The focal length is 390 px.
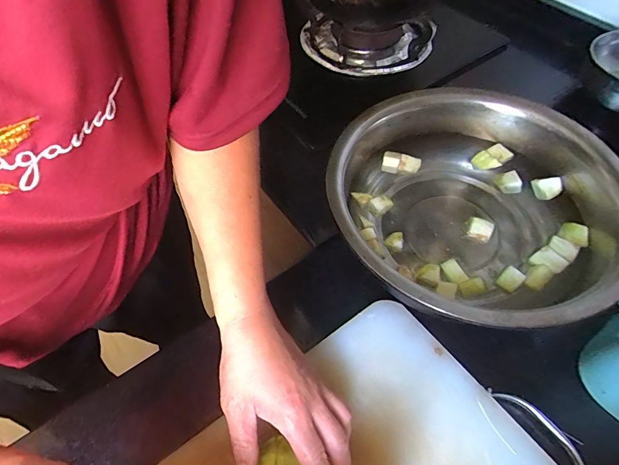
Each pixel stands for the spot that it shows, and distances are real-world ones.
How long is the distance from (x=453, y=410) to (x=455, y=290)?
0.346 ft

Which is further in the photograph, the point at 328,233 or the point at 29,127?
the point at 328,233

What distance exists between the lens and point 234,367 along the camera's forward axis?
0.287 meters

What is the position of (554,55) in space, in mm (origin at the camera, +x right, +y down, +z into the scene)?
(408, -297, 699)

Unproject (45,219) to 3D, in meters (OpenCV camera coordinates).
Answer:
(-0.142, -0.007, 0.197)

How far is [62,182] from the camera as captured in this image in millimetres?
179

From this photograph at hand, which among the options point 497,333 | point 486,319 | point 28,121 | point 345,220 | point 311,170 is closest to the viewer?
point 28,121

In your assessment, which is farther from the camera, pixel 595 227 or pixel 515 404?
pixel 595 227

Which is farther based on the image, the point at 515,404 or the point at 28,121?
the point at 515,404

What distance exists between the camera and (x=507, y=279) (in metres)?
0.390

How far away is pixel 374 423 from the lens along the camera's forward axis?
1.149 ft

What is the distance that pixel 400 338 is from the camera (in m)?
0.394

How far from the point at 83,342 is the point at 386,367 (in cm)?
44.5

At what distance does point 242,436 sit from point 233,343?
0.067 m

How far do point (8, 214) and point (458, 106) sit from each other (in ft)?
1.491

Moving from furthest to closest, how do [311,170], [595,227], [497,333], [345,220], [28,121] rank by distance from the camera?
[311,170], [497,333], [595,227], [345,220], [28,121]

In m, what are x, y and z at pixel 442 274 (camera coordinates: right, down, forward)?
(0.128, 0.040, 0.393)

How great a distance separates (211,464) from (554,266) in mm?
361

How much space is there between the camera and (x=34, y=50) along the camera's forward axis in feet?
0.441

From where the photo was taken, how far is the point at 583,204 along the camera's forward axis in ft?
1.431

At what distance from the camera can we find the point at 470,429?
347 millimetres

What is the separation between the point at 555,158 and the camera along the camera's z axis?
45.2 cm

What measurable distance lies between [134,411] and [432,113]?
458 millimetres
